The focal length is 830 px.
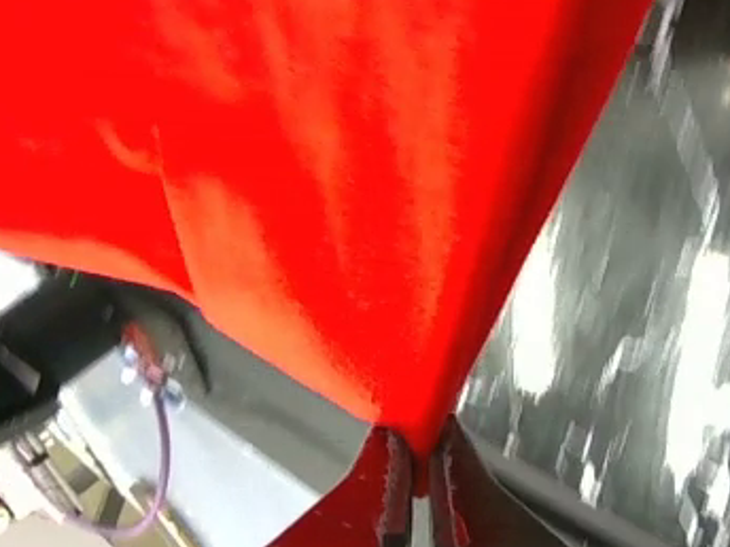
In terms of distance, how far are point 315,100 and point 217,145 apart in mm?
28

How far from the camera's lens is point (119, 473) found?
99.5 cm

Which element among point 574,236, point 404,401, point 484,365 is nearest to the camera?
point 404,401

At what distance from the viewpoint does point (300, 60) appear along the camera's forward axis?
0.177 metres

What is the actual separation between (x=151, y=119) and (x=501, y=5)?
9.5cm

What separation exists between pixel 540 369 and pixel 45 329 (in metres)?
0.353

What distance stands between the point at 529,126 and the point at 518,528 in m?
0.077

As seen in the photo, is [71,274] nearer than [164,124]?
No

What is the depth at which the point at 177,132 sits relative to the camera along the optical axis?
7.82 inches

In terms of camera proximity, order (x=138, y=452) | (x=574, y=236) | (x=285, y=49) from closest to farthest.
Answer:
(x=285, y=49) → (x=574, y=236) → (x=138, y=452)

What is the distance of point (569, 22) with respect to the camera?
0.140 m

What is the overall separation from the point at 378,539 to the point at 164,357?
0.496m

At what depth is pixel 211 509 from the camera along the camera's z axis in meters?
0.760

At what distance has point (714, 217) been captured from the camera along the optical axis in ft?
0.635

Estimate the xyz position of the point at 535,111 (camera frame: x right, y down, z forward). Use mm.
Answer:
(29, -28, 141)

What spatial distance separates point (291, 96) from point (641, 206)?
93 millimetres

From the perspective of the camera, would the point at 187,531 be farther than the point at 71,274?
Yes

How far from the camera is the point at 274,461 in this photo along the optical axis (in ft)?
1.752

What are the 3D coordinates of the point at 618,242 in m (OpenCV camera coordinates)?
(0.069, -0.008, 0.221)

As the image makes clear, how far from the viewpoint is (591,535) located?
1.047 feet

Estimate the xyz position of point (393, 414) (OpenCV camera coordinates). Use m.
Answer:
(0.005, 0.023, 0.135)

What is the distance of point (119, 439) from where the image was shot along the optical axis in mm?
870

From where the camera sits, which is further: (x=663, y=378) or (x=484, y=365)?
(x=484, y=365)
